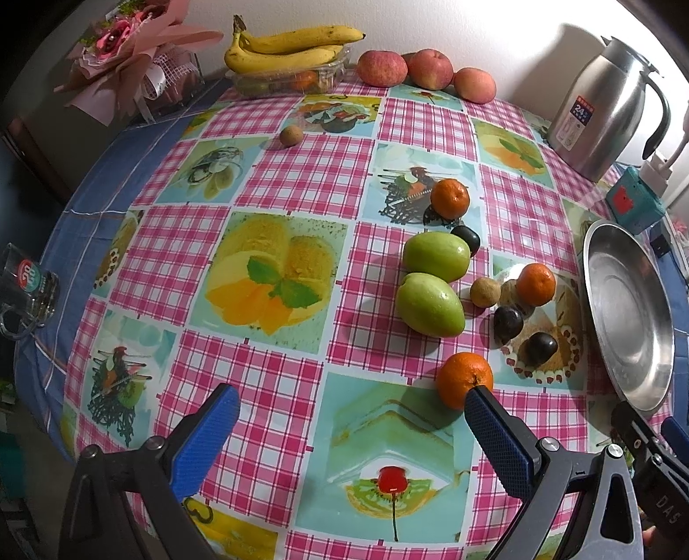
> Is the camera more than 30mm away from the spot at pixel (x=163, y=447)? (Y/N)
Y
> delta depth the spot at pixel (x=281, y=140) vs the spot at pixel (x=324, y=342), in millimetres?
Roughly 85mm
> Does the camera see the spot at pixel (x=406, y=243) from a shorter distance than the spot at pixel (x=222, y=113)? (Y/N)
Y
